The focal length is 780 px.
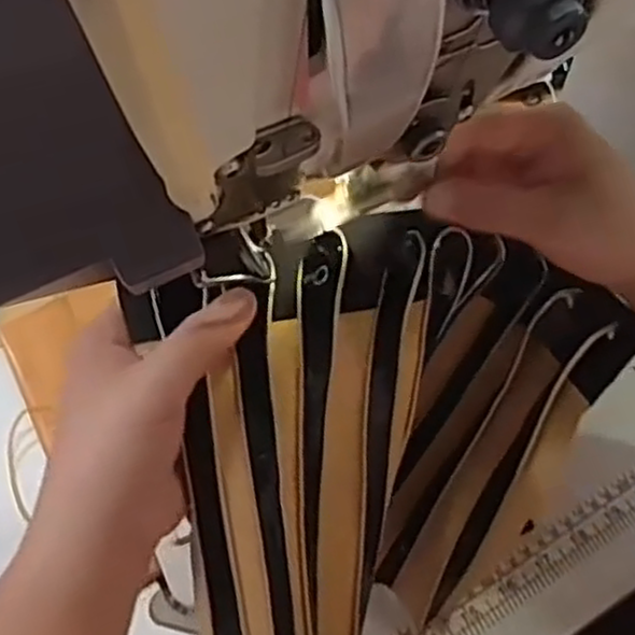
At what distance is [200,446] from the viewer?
0.336 metres

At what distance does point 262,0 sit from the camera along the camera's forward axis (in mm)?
162

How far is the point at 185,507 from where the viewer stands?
13.44 inches

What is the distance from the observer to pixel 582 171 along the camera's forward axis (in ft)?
1.011

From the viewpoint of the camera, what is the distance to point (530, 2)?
162 mm

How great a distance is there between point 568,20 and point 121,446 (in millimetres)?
224

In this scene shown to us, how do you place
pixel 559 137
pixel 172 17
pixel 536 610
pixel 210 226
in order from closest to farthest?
pixel 172 17, pixel 210 226, pixel 559 137, pixel 536 610

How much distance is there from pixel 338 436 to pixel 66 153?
0.205 metres

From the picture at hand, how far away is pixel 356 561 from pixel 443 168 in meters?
0.189

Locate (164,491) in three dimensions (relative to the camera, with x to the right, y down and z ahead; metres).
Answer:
(-0.060, 0.067, 0.331)

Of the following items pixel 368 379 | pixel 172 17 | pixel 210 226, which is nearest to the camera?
pixel 172 17

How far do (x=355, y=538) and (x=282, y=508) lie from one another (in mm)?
50

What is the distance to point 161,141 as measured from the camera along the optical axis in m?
0.182

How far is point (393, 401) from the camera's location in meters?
0.365

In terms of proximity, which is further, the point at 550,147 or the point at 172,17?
the point at 550,147

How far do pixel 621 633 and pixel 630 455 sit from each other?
0.649ft

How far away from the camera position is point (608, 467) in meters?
0.473

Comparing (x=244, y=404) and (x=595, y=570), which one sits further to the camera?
(x=595, y=570)

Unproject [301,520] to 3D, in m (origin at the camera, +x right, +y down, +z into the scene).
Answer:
(-0.005, 0.086, 0.355)

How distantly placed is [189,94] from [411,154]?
2.83 inches

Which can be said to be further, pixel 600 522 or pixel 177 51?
pixel 600 522

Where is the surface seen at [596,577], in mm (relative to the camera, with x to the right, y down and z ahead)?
(158, 145, 447)

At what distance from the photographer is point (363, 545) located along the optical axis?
0.380m
